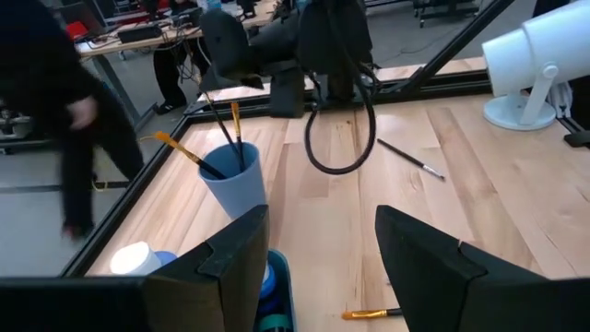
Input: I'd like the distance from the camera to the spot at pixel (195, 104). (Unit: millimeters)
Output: It's roughly 758 millimeters from the lens.
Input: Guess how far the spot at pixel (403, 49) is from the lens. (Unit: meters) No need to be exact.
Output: Close to 2.99 meters.
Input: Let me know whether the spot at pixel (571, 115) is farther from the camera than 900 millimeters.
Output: nope
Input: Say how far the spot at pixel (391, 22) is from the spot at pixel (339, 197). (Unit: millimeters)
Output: I'd say 3937 millimeters.
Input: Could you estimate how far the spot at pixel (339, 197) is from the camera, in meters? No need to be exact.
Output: Somewhere near 0.45 meters.
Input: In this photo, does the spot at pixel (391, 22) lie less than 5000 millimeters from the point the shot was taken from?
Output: yep
